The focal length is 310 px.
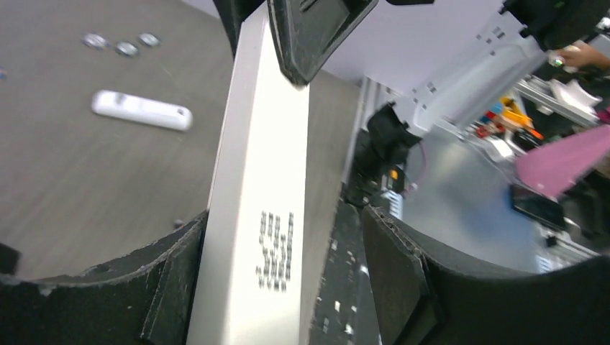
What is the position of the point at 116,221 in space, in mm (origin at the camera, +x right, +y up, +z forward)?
(-250, -64, 409)

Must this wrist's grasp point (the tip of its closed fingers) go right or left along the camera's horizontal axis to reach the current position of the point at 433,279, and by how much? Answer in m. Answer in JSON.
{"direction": "right", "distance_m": 0.034}

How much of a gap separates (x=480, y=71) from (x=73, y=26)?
2.294 feet

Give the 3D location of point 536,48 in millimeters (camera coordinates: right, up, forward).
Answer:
(296, 160, 394)

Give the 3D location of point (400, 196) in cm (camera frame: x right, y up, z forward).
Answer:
(19.1, -4.7, 62.2)

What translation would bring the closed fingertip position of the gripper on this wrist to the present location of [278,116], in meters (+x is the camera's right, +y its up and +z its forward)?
(-0.007, 0.040, -0.029)

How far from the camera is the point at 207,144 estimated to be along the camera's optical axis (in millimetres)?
529

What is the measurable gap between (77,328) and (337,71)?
83.7 cm

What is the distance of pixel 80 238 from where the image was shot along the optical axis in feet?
1.259

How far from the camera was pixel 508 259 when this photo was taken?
2.075 ft

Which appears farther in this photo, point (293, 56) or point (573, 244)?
point (573, 244)

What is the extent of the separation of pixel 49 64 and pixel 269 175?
59.9cm

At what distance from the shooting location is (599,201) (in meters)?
2.329

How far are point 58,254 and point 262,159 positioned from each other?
393mm

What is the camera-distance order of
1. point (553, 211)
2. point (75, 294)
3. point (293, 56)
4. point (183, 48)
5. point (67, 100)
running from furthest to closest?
point (553, 211), point (183, 48), point (67, 100), point (293, 56), point (75, 294)

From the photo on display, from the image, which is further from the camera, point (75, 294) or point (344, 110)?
point (344, 110)

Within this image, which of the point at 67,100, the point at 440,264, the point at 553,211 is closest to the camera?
the point at 440,264

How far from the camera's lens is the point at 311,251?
1.598 feet

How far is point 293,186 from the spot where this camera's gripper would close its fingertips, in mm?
38

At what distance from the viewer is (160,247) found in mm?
91

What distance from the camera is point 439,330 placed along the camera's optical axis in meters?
0.072

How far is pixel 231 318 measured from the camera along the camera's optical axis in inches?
3.27

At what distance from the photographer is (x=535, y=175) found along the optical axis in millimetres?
786

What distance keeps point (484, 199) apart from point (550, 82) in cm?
89.6

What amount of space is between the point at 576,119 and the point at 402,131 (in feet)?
3.704

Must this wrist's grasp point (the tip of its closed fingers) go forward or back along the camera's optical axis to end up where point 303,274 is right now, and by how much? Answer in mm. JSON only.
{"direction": "forward", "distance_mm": 312}

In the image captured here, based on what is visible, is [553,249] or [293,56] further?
[553,249]
